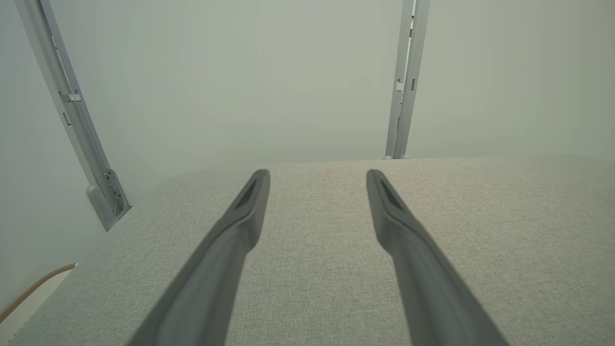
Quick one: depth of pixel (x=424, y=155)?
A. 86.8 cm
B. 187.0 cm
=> A.
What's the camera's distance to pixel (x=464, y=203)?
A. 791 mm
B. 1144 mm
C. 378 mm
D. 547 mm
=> C.
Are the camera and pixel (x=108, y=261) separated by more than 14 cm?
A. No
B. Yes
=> B.
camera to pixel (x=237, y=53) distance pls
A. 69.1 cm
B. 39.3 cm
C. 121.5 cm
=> A.
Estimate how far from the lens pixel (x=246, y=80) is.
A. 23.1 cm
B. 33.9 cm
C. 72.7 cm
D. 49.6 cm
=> C.
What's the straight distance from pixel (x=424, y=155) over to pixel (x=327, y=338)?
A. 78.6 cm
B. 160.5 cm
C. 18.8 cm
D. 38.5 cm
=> A.
